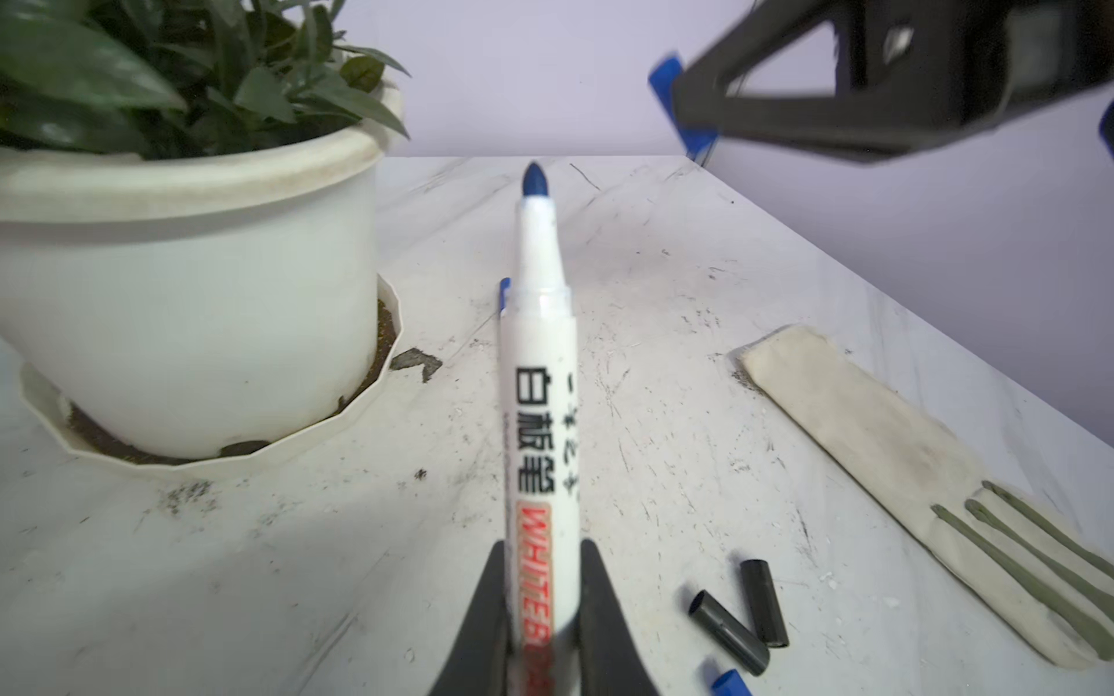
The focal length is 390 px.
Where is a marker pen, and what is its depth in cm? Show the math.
Pixel: (535, 552)
Edge pixels: (503, 430), (577, 428)
Apparent span = √((577 - 503)² + (430 - 428)²) = 74 px
Actual span ≈ 1.1 cm
Distance from the camera = focal length × actual span / apparent span = 390 × 1.1 / 74 = 5.8 cm
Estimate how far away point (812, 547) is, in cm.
23.2
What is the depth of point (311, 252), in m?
0.14
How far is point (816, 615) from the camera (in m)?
0.20
